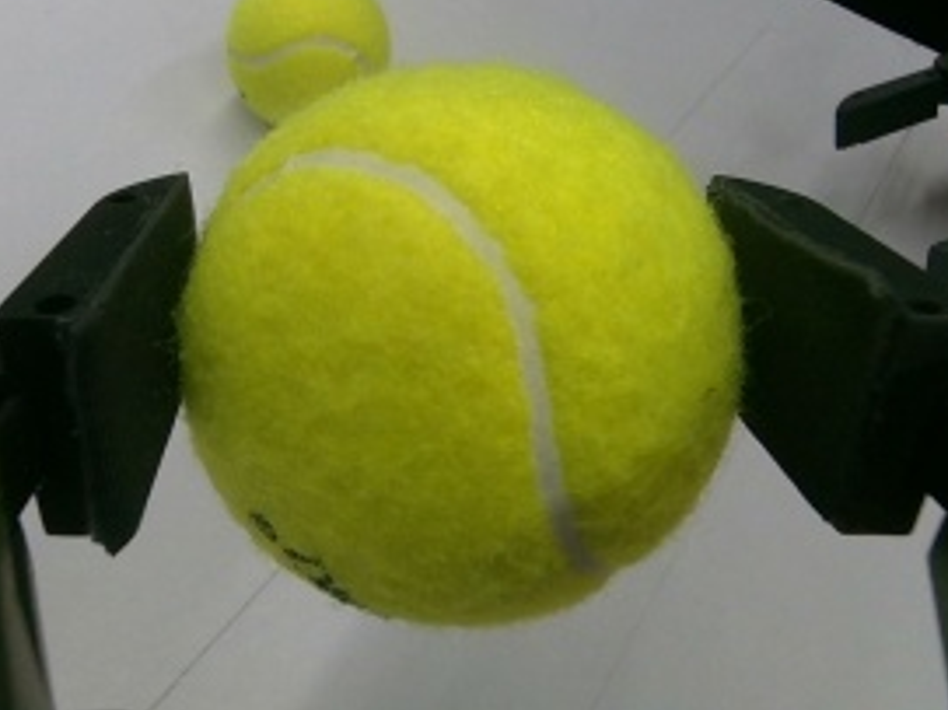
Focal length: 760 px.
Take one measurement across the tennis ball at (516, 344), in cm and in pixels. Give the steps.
Physical size: about 6.6 cm
Opposite edges: (183, 344), (739, 344)
Size in the image = 739 - 183 = 556 px
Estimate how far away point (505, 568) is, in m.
0.08
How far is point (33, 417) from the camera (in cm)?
7.8
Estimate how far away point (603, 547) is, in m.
0.08
